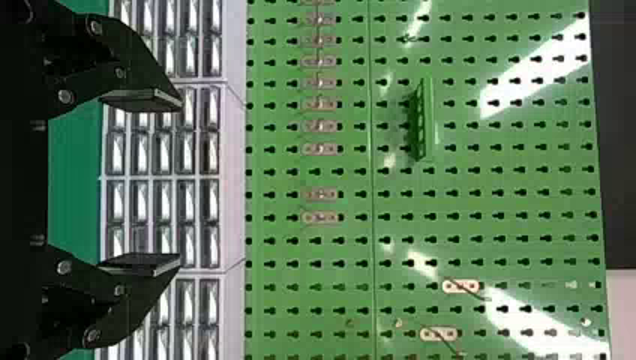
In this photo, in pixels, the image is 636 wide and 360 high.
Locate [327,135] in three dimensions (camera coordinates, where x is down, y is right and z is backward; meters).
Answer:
(-0.104, 0.018, -0.718)

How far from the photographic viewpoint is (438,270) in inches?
27.34

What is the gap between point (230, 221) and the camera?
0.60 meters

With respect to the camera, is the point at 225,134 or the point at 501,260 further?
the point at 501,260

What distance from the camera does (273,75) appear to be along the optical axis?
73.1 cm

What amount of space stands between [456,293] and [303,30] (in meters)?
0.67

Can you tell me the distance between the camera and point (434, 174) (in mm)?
707

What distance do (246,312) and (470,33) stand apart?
0.80 m

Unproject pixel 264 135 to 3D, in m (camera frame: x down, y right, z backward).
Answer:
(-0.105, -0.122, -0.722)

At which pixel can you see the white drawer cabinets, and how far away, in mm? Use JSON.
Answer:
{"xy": [234, 150], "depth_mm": 637}

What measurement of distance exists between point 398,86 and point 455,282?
0.45 meters

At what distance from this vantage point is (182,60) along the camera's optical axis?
1.884ft

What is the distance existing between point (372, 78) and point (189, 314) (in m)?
0.59

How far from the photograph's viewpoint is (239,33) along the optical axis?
2.229 feet

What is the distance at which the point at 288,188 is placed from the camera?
2.341 feet

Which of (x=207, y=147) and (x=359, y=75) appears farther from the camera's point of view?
(x=359, y=75)

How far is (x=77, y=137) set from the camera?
0.52m

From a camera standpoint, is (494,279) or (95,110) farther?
(494,279)
